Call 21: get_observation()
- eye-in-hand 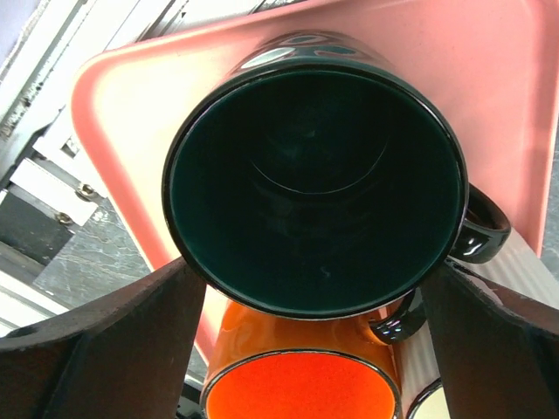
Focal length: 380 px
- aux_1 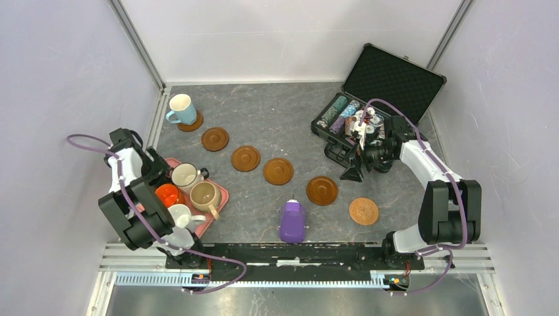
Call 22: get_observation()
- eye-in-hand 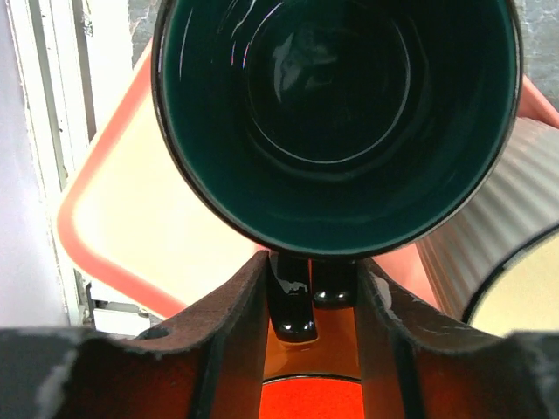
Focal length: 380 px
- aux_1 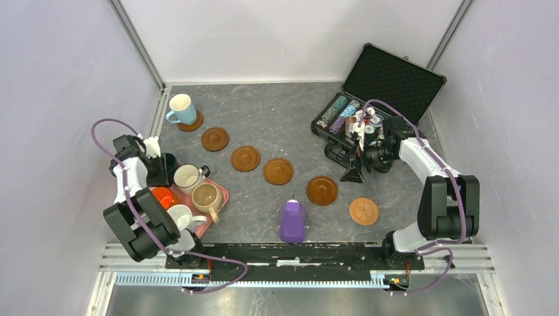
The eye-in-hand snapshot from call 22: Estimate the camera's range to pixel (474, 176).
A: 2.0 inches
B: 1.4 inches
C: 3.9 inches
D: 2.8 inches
C

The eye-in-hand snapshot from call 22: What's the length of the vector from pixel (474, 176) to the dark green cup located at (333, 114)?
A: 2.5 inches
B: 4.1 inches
A

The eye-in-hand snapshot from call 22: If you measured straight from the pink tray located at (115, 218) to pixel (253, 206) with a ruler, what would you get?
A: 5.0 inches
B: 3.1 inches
A

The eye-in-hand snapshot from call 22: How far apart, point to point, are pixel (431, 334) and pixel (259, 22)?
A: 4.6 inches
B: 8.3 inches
A

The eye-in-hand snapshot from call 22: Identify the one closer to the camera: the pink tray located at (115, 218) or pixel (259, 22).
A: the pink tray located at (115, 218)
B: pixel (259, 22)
B

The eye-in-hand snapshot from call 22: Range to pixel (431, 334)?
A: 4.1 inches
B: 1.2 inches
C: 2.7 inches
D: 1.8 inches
C

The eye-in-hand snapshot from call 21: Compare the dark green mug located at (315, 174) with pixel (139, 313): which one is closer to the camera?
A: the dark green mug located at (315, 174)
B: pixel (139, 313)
B

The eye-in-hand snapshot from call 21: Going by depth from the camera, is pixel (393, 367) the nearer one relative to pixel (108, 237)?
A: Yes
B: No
A

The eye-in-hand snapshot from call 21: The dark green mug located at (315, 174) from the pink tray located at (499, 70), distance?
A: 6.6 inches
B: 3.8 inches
B

